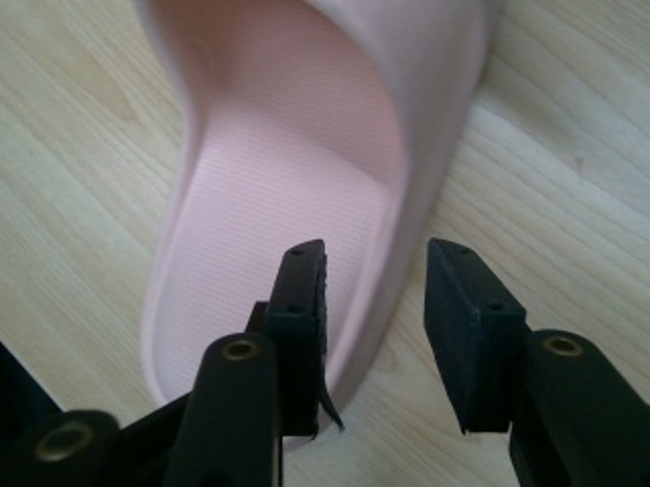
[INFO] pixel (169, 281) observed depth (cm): 16.1
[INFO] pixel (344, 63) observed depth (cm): 15.5
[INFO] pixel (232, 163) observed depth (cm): 15.7
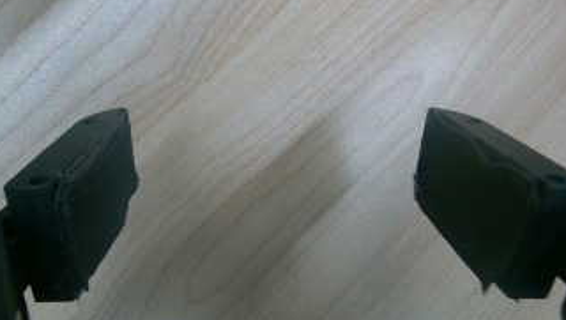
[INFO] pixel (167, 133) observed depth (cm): 11.5
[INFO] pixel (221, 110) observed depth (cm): 11.8
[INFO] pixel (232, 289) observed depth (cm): 12.1
